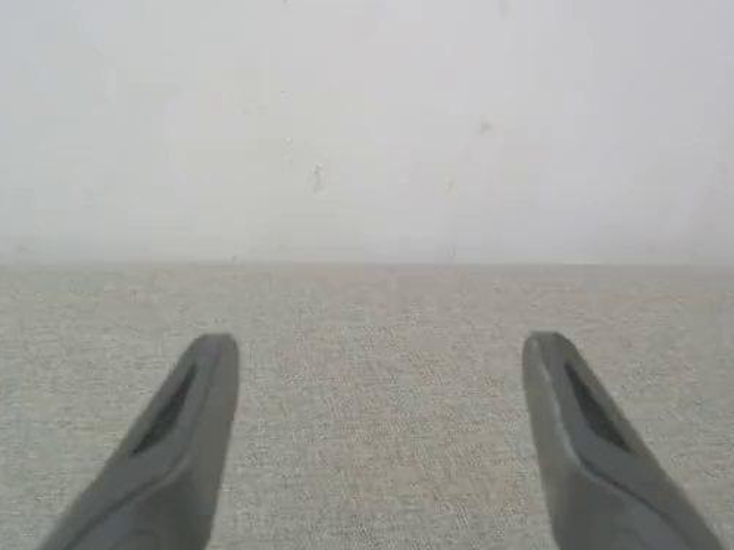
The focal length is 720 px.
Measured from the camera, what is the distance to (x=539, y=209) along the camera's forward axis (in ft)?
2.005

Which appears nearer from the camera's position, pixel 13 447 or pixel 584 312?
pixel 13 447

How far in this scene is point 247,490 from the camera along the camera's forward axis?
0.240 m

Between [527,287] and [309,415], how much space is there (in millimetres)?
181

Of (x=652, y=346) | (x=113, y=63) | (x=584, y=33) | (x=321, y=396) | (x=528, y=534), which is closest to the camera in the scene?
(x=528, y=534)

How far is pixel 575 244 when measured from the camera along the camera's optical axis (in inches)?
25.12

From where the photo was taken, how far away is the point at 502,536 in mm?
233

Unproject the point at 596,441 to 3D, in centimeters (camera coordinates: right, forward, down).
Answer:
(2.6, 8.2, 1.9)

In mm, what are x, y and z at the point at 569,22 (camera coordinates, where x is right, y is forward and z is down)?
(150, 533, -188)

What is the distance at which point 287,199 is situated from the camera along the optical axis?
565 mm

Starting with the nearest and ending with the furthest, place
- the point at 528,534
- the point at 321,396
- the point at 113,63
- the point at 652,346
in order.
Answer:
the point at 528,534
the point at 321,396
the point at 652,346
the point at 113,63

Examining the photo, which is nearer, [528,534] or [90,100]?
[528,534]

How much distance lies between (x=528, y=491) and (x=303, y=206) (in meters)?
0.359

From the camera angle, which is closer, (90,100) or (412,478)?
(412,478)

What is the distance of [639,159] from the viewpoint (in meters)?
0.605

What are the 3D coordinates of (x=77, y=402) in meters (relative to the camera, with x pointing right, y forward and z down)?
(-0.109, 0.275, 0.048)

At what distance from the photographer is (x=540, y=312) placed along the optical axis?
1.259 feet

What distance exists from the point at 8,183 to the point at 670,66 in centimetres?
50.6

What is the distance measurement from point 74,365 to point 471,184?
37.1cm

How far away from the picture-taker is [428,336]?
1.145 feet

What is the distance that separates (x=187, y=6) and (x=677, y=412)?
388 mm

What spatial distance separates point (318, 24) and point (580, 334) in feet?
0.931

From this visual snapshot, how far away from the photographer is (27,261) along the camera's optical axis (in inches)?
21.70
